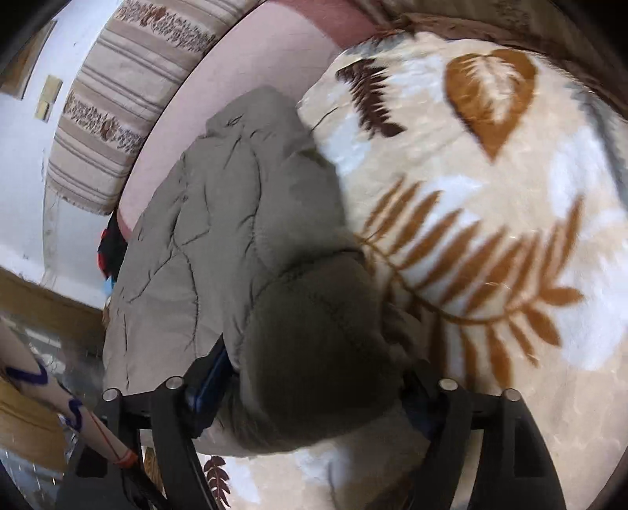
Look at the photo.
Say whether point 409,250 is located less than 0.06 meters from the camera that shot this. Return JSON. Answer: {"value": false}
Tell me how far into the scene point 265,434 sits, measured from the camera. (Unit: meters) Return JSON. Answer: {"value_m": 0.082}
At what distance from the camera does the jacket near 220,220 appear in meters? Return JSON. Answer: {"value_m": 0.134}
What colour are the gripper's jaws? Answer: Black.
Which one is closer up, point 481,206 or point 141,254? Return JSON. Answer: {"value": "point 481,206"}
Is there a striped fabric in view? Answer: Yes, at the upper left.
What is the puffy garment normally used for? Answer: Keeping warm.
